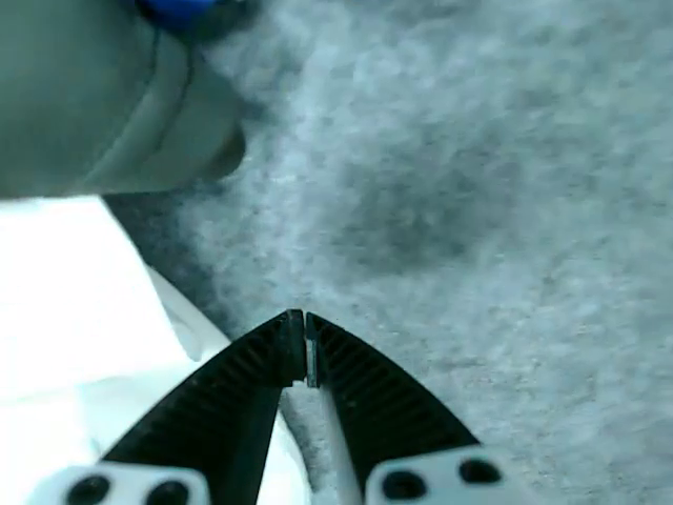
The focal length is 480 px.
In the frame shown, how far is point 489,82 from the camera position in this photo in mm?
112

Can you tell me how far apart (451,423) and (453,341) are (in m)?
0.072

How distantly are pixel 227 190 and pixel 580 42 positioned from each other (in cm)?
9.1

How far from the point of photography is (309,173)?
0.124 metres

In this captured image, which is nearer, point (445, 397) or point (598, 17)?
point (598, 17)

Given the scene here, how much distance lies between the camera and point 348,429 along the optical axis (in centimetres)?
8.6

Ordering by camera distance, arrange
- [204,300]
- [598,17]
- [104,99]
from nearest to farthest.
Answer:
[104,99], [598,17], [204,300]

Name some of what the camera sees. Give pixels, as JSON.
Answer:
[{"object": "crumpled white cloth shirt", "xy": [62, 338]}]

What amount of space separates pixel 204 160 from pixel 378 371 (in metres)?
0.056

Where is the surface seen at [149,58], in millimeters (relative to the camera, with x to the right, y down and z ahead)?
(-29, -31, 79)

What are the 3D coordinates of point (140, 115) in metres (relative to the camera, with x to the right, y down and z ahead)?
(-0.031, -0.022, 0.080)

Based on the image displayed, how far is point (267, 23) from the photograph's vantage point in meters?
0.106

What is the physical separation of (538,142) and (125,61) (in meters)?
0.096

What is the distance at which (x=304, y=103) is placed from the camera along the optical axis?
115 mm

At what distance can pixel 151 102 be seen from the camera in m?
0.080

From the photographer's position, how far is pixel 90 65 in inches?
2.87

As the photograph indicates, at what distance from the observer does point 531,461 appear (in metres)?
0.189

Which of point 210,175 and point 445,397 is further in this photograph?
point 445,397
